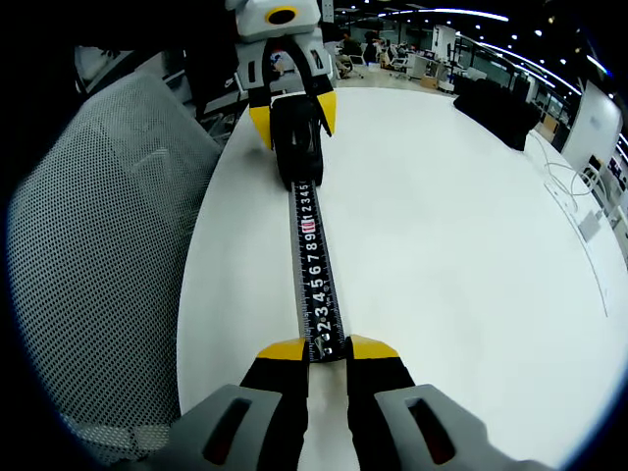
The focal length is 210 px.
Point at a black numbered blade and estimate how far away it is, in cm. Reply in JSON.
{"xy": [324, 333], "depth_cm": 12.0}
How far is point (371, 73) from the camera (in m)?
3.462
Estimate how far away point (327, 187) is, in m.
0.210
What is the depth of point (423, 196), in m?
0.198
